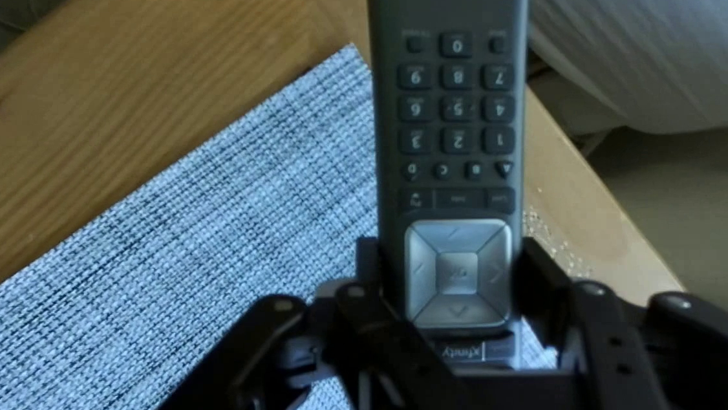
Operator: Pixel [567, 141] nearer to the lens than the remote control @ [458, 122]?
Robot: No
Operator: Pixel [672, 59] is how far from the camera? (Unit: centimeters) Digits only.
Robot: 47.4
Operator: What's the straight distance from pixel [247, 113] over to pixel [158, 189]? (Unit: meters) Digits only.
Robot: 0.050
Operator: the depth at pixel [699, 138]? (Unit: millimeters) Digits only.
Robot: 686
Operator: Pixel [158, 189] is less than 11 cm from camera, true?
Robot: No
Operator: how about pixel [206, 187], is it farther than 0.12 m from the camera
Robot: Yes
